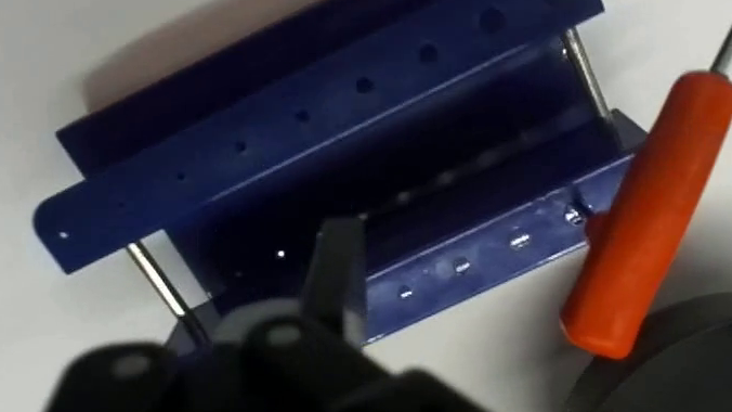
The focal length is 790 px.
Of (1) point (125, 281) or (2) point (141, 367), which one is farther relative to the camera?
(1) point (125, 281)

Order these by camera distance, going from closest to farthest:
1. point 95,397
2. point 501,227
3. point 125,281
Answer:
point 95,397
point 501,227
point 125,281

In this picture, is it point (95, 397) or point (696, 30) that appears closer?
point (95, 397)

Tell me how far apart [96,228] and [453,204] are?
0.12 meters

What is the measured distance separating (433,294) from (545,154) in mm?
67

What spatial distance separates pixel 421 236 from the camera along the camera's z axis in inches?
11.28

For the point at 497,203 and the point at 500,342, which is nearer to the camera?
the point at 497,203

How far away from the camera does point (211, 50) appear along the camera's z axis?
32.2 centimetres

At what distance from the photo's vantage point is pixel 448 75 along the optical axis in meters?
0.26

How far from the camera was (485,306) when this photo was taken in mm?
352

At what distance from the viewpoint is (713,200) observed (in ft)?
1.08

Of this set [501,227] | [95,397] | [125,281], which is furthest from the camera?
[125,281]

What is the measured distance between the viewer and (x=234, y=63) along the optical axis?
1.022ft

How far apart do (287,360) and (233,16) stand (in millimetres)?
238

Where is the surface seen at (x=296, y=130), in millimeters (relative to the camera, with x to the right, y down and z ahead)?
(-23, -25, 270)

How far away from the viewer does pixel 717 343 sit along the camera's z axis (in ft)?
1.08

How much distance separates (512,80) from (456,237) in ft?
0.21

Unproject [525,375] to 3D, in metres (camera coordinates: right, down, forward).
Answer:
(0.074, 0.079, 0.361)

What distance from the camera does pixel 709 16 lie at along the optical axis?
12.15 inches

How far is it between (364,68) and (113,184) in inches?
3.64

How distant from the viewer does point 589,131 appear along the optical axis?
28.9 cm

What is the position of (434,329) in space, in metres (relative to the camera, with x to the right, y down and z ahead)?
(0.031, 0.056, 0.356)

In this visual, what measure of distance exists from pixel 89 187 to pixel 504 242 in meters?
0.14
